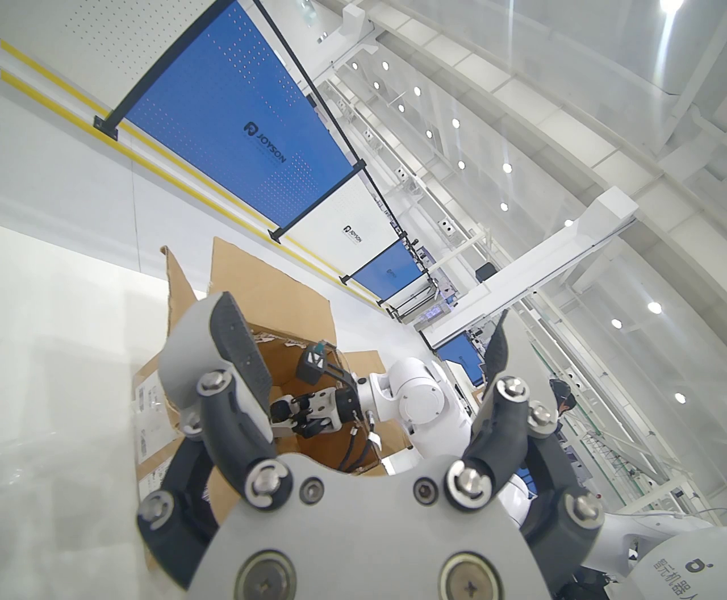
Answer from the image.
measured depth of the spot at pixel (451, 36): 750.3 centimetres.
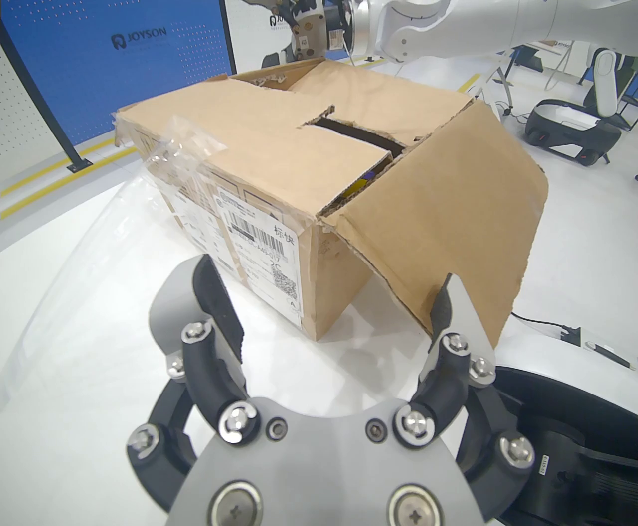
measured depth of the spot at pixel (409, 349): 24.2 centimetres.
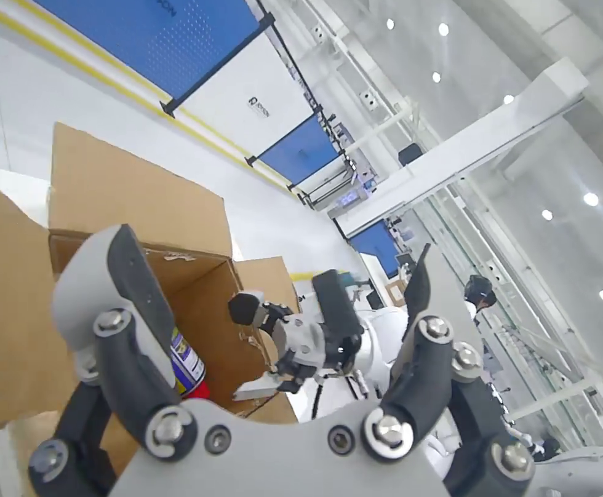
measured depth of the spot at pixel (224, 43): 211.1 centimetres.
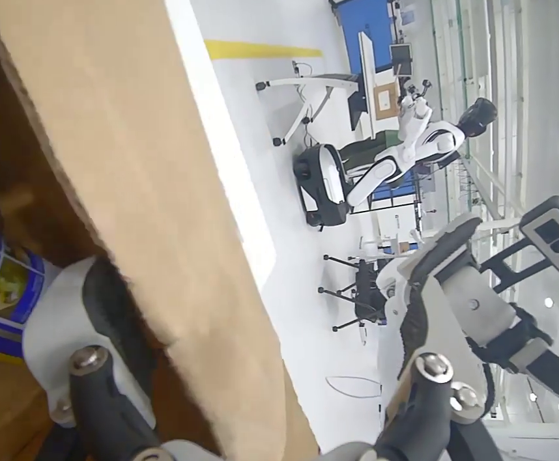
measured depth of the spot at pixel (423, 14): 608.4 centimetres.
